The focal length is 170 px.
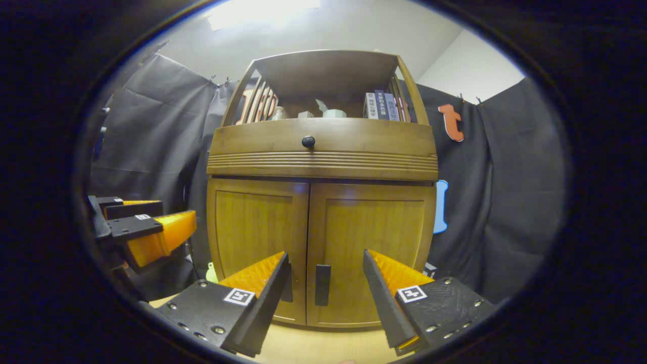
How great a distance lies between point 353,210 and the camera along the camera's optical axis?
0.30m

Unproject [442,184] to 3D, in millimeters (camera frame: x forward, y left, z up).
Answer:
(704, -636, 7)

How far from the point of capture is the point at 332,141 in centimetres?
31.0

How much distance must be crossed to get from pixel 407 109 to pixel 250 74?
2.051ft

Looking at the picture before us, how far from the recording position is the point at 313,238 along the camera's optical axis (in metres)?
0.30

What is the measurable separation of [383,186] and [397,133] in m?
0.13

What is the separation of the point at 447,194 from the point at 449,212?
0.11 meters

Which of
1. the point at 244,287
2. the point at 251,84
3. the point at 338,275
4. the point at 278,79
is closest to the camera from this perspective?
the point at 244,287

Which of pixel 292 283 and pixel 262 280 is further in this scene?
pixel 292 283

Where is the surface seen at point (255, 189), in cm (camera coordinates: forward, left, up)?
(31.4, 14.3, -0.8)

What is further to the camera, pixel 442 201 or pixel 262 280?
pixel 442 201

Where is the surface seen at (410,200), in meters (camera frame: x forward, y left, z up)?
(0.289, -0.171, -0.034)

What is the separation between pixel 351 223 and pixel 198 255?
78.0cm

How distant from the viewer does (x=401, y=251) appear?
28.0cm

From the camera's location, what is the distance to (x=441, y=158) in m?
0.71

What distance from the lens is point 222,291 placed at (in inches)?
2.37

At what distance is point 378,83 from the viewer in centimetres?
59.2

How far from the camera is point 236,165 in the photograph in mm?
320

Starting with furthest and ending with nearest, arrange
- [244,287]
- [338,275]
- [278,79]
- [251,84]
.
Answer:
[251,84] > [278,79] > [338,275] > [244,287]

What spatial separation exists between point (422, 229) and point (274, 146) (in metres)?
0.37

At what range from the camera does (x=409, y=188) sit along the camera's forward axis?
0.29m

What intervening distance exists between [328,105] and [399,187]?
0.64m
